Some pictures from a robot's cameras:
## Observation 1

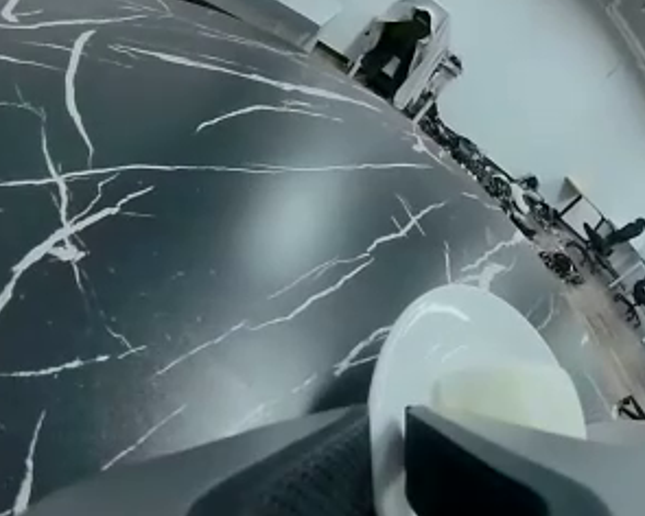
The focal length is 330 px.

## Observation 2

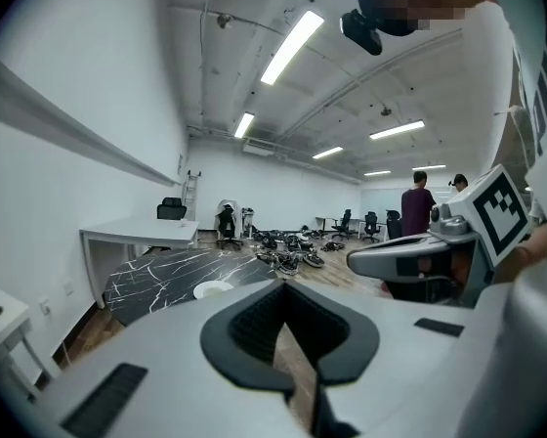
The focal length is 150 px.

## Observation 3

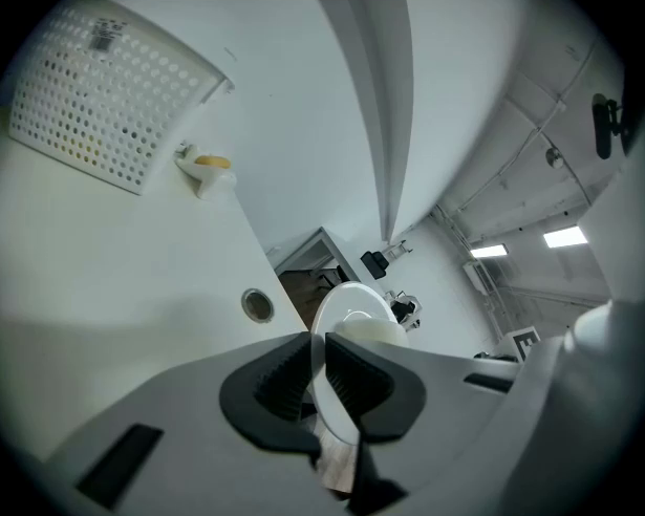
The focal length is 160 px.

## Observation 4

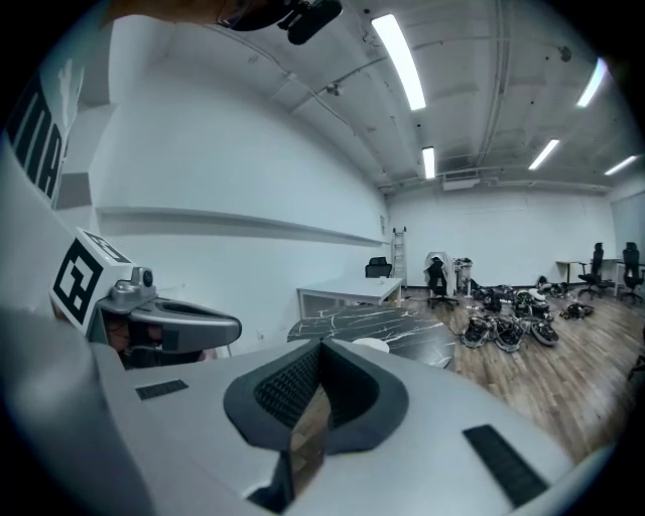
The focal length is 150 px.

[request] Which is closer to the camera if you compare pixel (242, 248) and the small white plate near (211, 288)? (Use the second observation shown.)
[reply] the small white plate near (211, 288)
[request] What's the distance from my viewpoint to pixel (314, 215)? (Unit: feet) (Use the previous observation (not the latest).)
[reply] ~3.6 feet
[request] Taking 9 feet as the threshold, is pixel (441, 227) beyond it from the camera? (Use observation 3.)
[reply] yep
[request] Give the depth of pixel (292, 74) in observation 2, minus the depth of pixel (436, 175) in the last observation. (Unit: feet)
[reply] -3.6 feet
